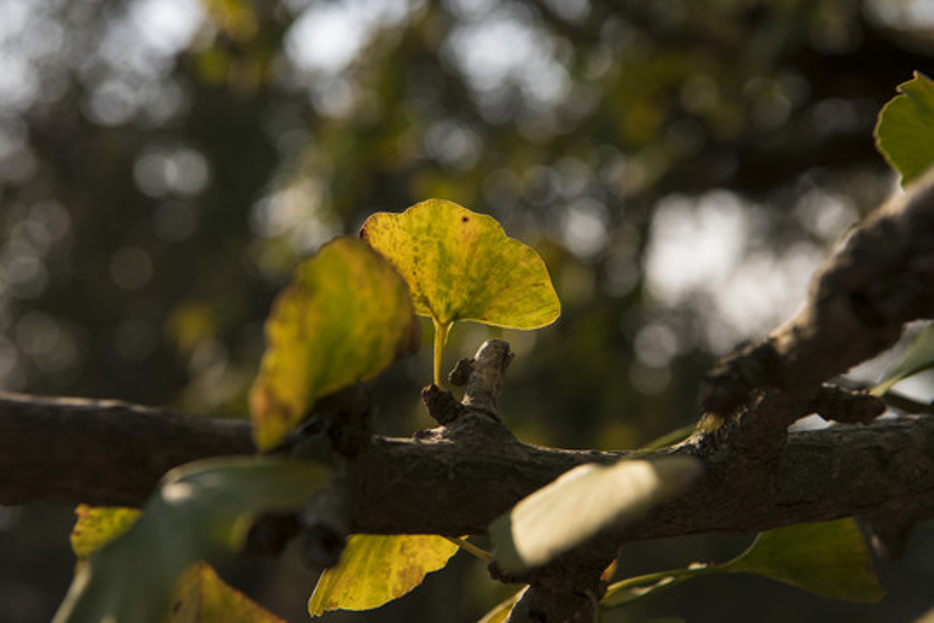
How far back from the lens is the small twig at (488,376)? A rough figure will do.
Around 34 cm
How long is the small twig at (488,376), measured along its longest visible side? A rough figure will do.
Around 2 cm
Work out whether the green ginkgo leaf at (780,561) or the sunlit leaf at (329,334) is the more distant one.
The green ginkgo leaf
